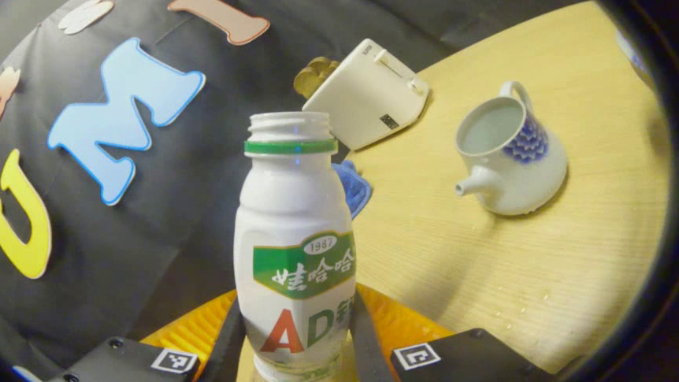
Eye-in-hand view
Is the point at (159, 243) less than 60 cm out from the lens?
Yes
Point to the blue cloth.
(353, 183)
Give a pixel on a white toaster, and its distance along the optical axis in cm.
(368, 93), 39.0 cm
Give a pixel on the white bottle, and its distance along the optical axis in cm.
(294, 254), 8.7 cm
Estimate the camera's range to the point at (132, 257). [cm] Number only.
36.9
